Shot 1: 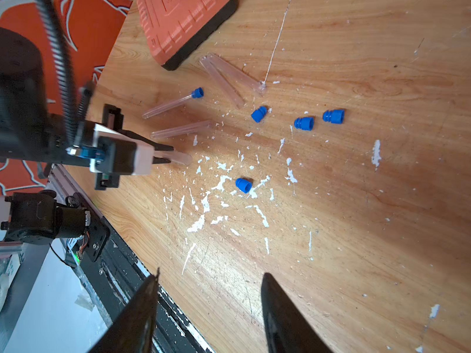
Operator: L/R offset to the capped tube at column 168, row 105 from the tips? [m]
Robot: 0.091 metres left
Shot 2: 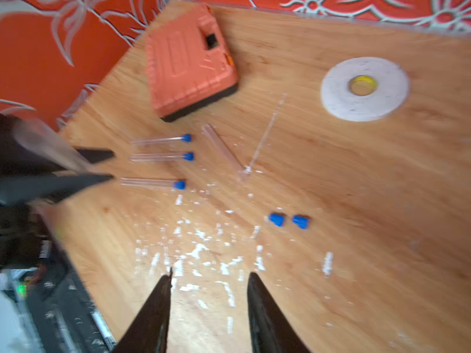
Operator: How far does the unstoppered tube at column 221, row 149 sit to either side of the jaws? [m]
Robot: 0.018 metres right
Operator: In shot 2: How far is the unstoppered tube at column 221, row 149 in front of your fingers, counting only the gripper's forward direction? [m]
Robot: 0.308 metres
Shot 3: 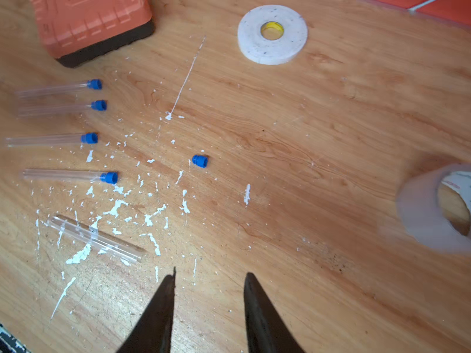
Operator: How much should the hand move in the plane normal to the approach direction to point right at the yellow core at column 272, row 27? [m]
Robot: 0.114 metres right, 0.150 metres up
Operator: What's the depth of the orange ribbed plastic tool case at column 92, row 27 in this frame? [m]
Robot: 0.333 metres
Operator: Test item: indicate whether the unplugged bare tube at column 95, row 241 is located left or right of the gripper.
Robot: Left
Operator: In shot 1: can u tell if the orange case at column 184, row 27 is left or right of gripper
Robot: Left
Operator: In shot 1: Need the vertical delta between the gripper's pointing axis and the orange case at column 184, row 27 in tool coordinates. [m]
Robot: 0.149 metres up
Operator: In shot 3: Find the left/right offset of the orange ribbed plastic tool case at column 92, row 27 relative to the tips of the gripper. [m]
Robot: 0.201 metres left
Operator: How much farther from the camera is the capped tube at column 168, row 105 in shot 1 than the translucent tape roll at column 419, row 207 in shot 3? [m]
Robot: 0.185 metres
